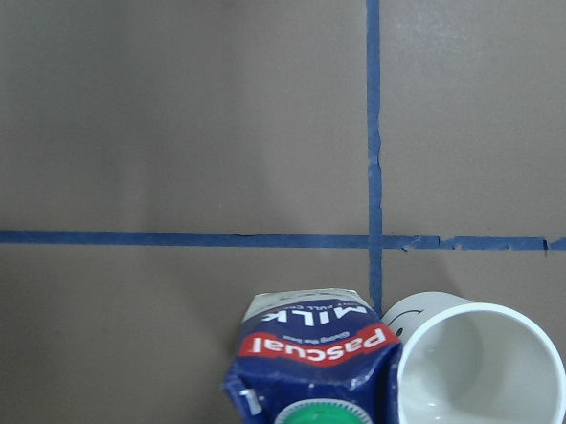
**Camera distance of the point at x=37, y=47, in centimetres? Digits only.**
33.5

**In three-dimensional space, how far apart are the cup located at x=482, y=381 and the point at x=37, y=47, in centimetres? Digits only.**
39.8

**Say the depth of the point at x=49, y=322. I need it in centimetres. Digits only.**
32.4

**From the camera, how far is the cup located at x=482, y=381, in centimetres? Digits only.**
29.8

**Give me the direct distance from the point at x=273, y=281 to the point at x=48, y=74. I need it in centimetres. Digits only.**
22.7

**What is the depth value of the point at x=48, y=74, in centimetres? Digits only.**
33.4

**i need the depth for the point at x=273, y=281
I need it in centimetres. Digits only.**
32.5

